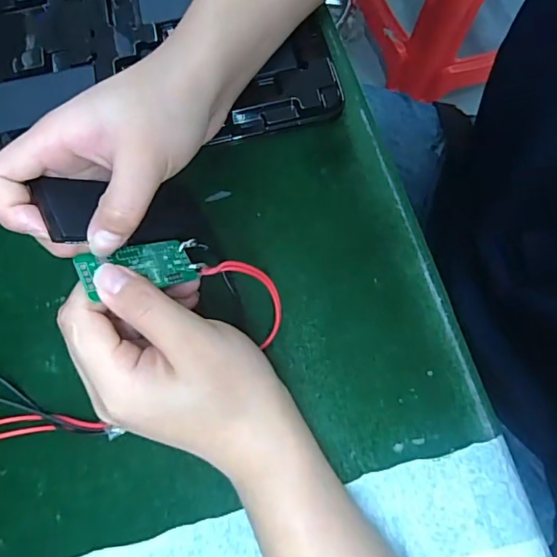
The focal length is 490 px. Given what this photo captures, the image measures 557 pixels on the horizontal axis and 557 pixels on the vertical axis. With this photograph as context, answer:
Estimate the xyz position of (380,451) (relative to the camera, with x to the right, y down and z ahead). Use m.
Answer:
(0.049, 0.083, 0.268)

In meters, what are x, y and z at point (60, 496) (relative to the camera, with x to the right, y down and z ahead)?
(-0.111, 0.108, 0.263)

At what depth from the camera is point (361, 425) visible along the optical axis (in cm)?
26.9

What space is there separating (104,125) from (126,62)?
0.398 ft

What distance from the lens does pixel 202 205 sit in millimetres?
290

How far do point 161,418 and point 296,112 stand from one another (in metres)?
0.186

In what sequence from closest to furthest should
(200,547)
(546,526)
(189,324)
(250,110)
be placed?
(189,324), (200,547), (250,110), (546,526)

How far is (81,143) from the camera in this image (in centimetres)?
20.1

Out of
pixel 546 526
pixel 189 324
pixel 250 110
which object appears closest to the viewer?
pixel 189 324

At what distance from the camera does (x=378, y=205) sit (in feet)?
0.957

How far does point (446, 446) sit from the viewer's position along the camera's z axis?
0.880 ft

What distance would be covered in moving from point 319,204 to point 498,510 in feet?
0.565

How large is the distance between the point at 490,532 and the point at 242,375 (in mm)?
145

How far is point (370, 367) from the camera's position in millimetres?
274

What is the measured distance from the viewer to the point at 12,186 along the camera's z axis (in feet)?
0.660

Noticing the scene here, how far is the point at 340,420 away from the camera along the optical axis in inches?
10.64

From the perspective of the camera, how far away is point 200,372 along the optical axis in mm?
200

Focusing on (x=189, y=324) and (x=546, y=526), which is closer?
(x=189, y=324)

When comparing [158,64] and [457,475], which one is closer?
[158,64]

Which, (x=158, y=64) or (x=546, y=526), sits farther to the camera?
(x=546, y=526)

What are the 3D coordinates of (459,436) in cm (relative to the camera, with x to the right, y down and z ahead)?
(8.8, 7.5, 26.9)

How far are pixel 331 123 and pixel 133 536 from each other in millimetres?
248

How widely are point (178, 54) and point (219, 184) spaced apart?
9.7 cm
